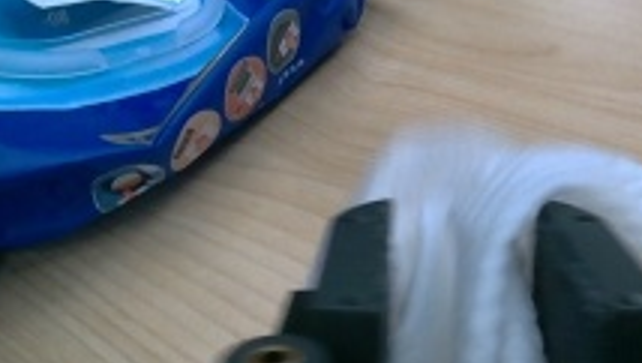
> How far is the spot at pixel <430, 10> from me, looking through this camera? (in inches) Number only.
10.4
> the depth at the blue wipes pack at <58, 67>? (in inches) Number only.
8.0
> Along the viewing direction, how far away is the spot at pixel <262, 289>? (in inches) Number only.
6.9
